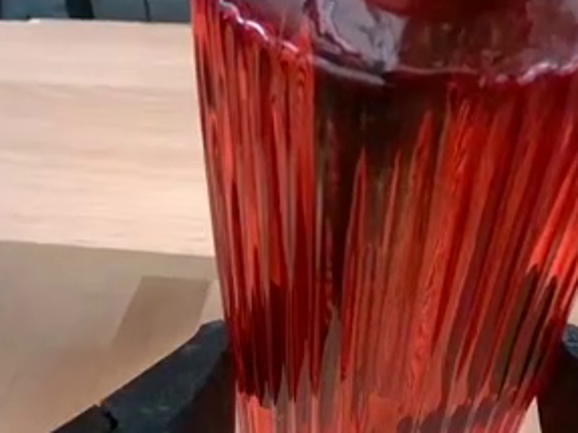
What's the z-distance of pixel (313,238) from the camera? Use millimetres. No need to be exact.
74 mm
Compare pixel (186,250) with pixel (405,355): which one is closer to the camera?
Pixel (405,355)
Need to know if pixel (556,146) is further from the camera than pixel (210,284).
No
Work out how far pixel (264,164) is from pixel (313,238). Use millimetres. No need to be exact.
10 mm
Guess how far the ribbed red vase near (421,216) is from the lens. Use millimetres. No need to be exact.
69 mm
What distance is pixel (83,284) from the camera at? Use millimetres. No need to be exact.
428 mm
